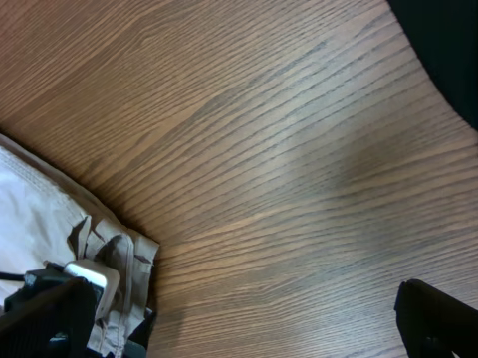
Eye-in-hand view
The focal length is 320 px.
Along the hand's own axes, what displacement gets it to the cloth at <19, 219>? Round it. left by 0.24m / down by 0.11m / forward by 0.21m
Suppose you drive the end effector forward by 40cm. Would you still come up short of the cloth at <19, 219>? nope
